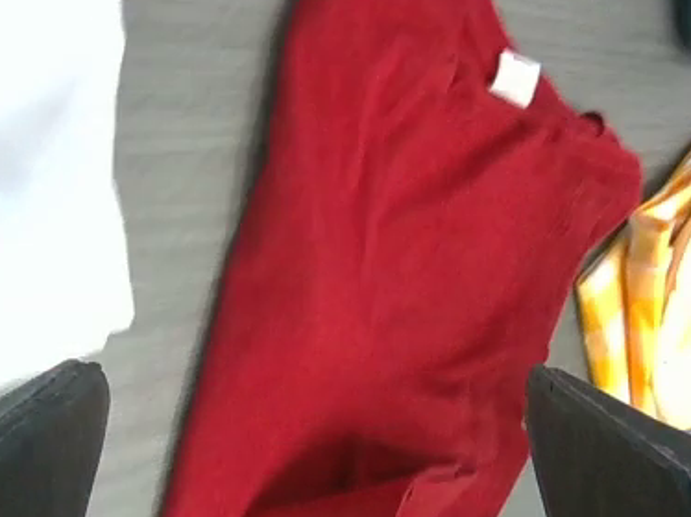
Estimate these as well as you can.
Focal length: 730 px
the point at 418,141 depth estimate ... 12.6 inches
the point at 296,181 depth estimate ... 10.8 inches
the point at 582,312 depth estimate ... 19.2 inches
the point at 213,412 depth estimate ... 10.6 inches
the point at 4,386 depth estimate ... 8.5 inches
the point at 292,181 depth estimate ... 10.8 inches
